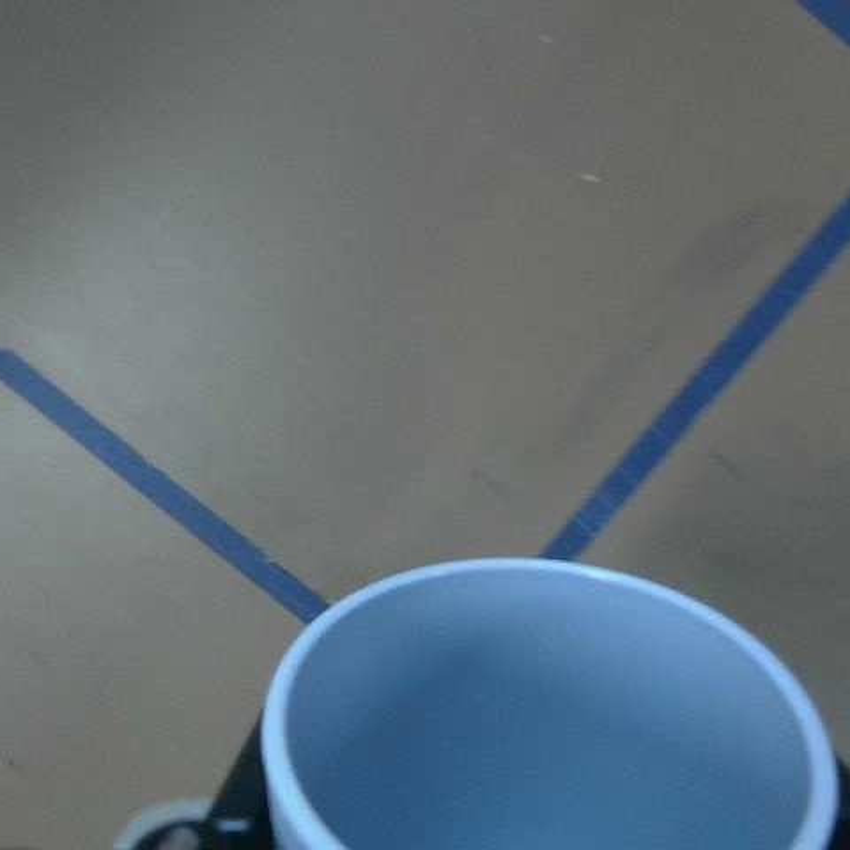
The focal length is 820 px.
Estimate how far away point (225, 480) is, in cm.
26.0
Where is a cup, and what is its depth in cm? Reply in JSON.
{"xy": [514, 703], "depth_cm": 14.3}
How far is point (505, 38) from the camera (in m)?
0.24
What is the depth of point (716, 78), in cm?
24.0
